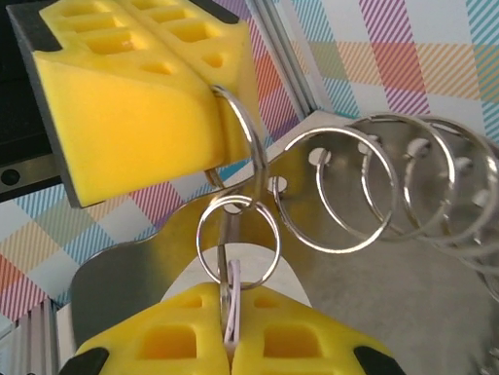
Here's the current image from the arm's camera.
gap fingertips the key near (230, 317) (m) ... 0.023
